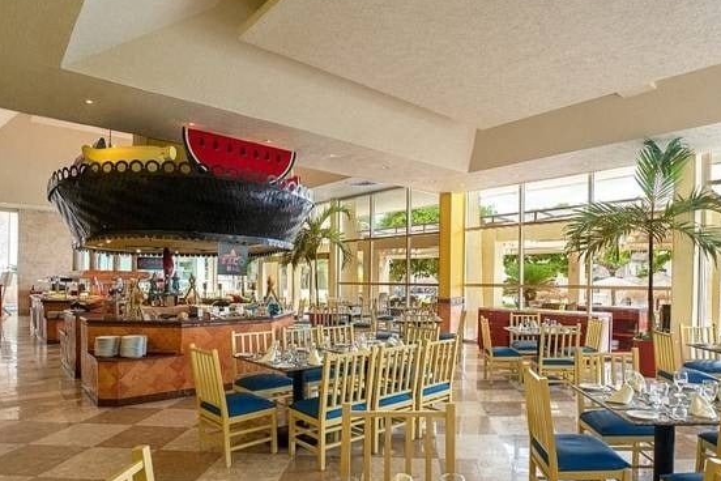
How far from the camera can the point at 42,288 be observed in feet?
53.1

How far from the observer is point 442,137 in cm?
795

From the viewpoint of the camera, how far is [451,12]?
4216 millimetres

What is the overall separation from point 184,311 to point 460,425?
4.29 meters

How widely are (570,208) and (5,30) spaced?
8.64 meters

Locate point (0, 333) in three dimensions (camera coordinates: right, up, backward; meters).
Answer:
(-8.44, -2.24, -12.18)

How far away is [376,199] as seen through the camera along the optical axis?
14064mm

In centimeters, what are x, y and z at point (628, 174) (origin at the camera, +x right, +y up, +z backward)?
(489, 120, -852)

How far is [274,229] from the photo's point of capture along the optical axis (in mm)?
3980

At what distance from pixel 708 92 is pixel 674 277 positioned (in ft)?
9.62

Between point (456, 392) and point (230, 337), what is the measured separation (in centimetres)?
313

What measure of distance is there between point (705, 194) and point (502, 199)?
4655mm

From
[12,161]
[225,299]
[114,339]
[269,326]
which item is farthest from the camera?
[12,161]

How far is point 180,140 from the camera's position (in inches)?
261

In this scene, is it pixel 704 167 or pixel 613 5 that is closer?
pixel 613 5

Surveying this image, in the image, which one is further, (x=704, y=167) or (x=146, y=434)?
(x=704, y=167)

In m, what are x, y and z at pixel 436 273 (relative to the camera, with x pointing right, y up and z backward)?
(1.85, -0.81, -11.47)

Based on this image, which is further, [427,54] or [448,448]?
[427,54]

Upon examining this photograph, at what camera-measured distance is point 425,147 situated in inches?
304

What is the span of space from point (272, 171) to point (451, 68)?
281 cm

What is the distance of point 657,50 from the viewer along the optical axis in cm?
466

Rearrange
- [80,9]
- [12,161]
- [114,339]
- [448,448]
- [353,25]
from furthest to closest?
[12,161]
[114,339]
[353,25]
[80,9]
[448,448]

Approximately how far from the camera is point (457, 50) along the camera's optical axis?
4.91m
